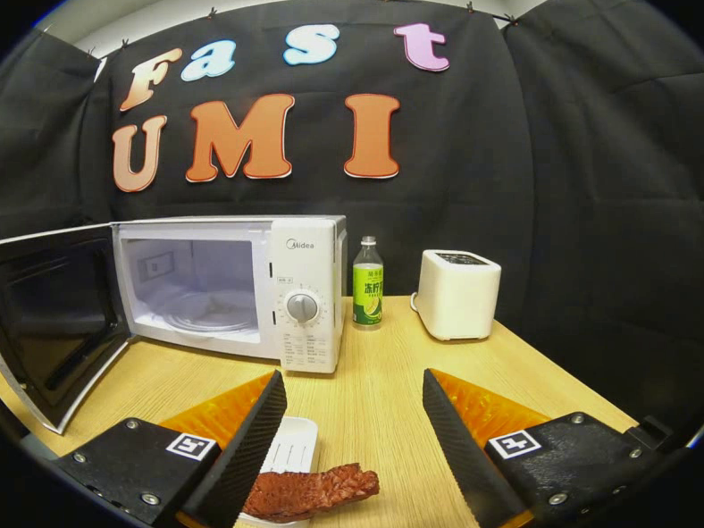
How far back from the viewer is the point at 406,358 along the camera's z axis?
437mm

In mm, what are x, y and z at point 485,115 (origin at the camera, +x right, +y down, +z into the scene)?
(425, -525, 710)

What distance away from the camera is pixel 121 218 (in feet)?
2.50

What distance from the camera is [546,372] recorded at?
33.5 cm

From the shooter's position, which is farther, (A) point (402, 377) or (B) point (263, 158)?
(B) point (263, 158)

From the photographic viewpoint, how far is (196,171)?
0.74m

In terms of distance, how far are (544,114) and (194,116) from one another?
114.2 cm

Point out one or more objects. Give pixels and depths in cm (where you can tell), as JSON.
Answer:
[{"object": "green bottle", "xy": [367, 282], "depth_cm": 54.7}, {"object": "white toaster", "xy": [459, 293], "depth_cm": 45.4}, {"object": "wooden table", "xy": [376, 403], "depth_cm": 32.2}, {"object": "white microwave", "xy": [305, 296], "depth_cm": 35.0}, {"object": "white dish", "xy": [295, 448]}]

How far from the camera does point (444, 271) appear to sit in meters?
0.46

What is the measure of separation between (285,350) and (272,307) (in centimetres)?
7.2

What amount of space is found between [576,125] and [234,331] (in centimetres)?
104.4

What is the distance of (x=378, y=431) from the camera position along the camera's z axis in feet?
0.88

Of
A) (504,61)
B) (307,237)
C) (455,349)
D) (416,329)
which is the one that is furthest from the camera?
(504,61)

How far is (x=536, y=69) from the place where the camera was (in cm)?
59.0

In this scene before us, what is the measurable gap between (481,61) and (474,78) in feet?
0.36

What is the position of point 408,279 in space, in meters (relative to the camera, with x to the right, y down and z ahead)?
(0.165, 0.051, 0.817)

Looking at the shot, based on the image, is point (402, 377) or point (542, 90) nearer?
point (402, 377)

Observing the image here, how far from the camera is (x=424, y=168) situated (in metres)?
0.75
